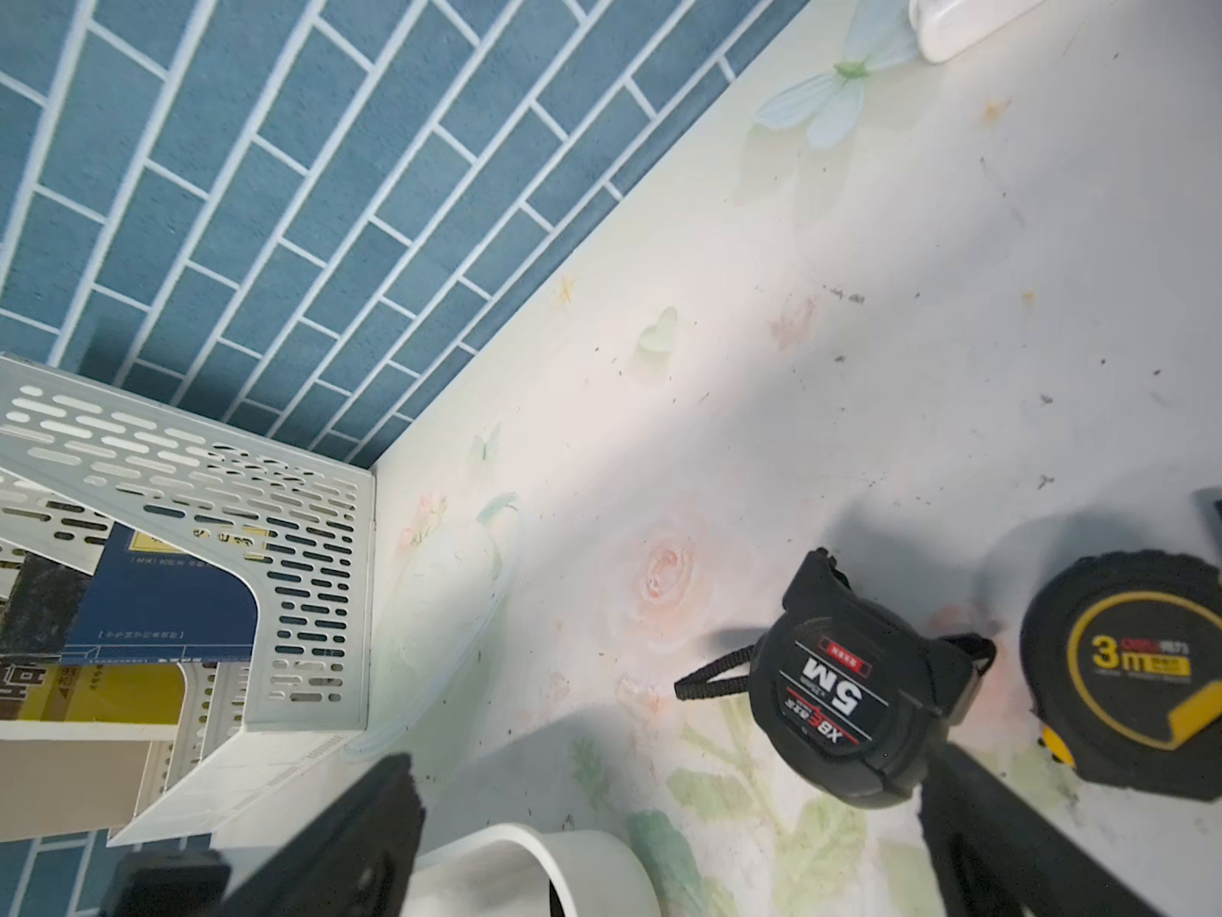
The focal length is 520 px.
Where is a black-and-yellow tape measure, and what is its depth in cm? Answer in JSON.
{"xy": [1170, 663], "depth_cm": 14.0}
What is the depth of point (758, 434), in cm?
28.6
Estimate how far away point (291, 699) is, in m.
0.41
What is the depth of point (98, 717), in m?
0.44
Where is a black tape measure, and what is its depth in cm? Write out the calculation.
Location: (859, 689)
Edge pixels: (783, 757), (879, 606)
Apparent size = √((879 − 783)² + (757 − 606)²) = 179 px
Real size ≈ 6.0 cm
Depth = focal length × real size / apparent size = 520 × 6.0 / 179 = 17.4 cm
